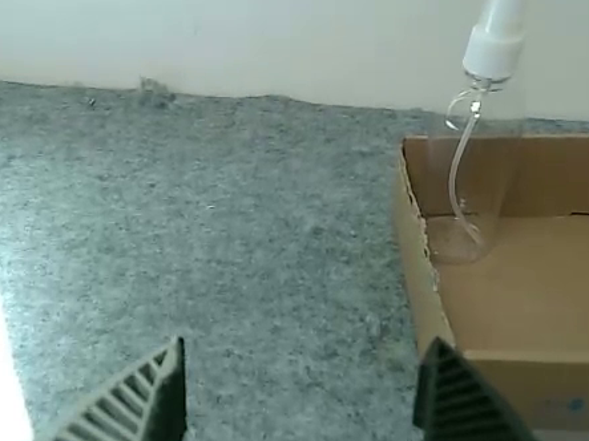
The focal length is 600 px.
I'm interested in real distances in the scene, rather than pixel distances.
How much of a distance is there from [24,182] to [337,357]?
0.301 metres

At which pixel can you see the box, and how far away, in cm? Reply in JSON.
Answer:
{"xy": [565, 369], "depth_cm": 26.7}

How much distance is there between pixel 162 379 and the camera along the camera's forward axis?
10.6 centimetres

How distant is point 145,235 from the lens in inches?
16.84

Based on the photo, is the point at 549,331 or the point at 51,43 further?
the point at 51,43

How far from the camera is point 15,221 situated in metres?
0.438

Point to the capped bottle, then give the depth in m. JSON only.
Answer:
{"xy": [476, 144], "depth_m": 0.368}

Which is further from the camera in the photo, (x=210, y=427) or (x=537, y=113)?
(x=537, y=113)

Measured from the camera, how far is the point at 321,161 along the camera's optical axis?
19.87 inches

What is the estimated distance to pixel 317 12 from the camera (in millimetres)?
573

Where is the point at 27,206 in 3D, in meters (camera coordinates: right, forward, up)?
(-0.207, 0.453, 0.011)

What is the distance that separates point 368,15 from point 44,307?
15.20 inches

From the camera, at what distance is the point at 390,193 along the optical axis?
0.469 m

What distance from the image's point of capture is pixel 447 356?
0.370 feet

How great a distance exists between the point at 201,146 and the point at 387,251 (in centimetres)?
19.9

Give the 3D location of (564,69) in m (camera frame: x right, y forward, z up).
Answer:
(0.240, 0.568, 0.134)

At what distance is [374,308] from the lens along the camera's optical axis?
14.63 inches

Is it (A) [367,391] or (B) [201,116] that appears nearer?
(A) [367,391]

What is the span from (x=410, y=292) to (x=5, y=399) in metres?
0.241
